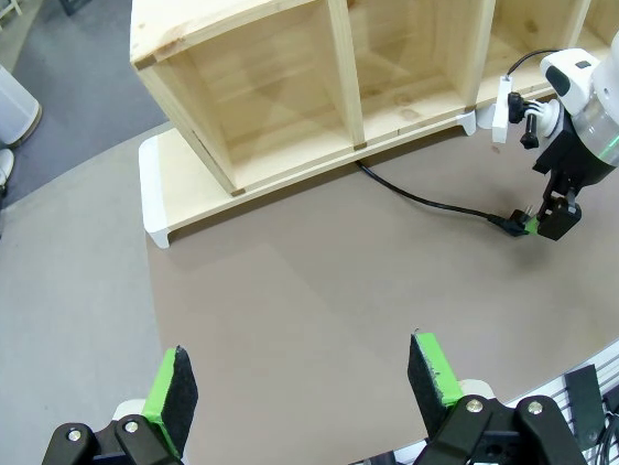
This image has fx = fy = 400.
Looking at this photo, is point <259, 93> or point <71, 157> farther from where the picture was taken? Point <71, 157>.
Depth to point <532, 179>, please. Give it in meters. 0.561 m.
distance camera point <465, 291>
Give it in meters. 0.520 m.
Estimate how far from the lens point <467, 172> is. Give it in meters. 0.588 m.
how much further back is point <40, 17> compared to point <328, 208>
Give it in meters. 2.237 m.
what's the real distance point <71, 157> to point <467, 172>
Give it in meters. 2.074 m.
